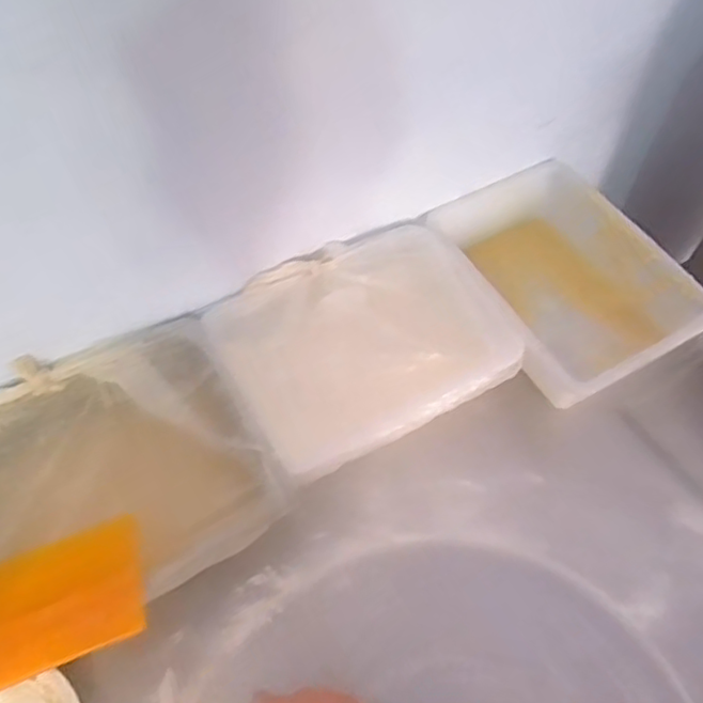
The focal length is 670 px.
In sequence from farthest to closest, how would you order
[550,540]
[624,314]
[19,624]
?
[624,314] → [550,540] → [19,624]

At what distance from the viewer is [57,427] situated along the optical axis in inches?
26.58

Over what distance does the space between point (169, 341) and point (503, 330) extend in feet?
1.237

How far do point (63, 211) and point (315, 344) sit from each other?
12.04 inches

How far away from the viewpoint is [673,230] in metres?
1.017

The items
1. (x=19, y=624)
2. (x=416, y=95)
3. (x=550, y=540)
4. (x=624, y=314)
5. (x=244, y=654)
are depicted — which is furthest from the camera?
(x=416, y=95)

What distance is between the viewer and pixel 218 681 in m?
0.644

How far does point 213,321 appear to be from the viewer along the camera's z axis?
2.501ft

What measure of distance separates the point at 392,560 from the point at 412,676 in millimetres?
111

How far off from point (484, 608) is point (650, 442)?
0.282 m

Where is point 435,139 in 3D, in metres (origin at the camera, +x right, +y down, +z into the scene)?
(0.125, -0.315, 0.993)

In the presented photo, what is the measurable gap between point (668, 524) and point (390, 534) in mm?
306

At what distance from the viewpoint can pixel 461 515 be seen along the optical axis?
2.411 feet

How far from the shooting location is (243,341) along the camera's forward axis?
2.470ft

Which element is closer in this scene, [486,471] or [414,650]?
[414,650]

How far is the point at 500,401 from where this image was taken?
80.7 centimetres

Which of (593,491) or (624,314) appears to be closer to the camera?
(593,491)

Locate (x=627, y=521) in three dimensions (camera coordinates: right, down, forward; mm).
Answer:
(304, 188, 739)

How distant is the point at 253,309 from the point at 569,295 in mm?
410

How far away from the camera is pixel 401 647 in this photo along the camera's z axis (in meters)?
0.671

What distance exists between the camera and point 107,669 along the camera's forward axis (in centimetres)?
64.4

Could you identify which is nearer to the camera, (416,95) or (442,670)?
(442,670)

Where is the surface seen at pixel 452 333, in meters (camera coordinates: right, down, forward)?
(0.117, -0.020, 0.775)
